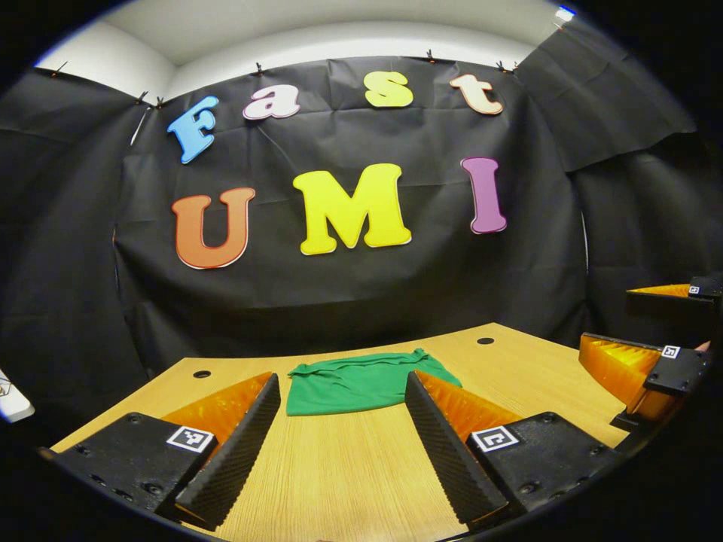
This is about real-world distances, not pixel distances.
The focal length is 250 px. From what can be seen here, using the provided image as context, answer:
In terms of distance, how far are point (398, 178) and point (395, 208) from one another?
4.73 inches

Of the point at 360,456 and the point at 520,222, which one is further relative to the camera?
the point at 520,222

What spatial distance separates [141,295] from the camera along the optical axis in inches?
24.65

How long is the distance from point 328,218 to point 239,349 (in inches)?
23.10

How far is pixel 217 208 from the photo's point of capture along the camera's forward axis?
68.2 centimetres

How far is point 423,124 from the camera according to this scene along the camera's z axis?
0.730 metres

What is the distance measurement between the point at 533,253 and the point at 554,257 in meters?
0.104

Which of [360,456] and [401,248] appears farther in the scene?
[401,248]

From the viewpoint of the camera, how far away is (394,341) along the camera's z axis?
784 mm

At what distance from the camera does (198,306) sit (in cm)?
68.3

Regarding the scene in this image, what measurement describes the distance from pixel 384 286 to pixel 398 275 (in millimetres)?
56

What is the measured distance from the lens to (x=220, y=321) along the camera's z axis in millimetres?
702

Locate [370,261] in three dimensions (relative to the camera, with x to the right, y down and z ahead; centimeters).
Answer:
(2.9, -3.3, 74.1)

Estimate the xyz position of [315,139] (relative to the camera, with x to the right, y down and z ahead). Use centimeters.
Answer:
(-14.9, -50.4, 69.2)

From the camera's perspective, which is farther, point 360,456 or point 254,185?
point 254,185

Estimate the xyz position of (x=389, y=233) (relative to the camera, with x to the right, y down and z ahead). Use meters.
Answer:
(0.089, -0.132, 0.740)

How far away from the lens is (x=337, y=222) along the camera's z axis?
727 millimetres

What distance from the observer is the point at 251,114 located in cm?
65.3

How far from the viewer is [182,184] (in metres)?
0.657

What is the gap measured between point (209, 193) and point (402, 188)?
2.160 feet

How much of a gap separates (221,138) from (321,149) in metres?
0.402
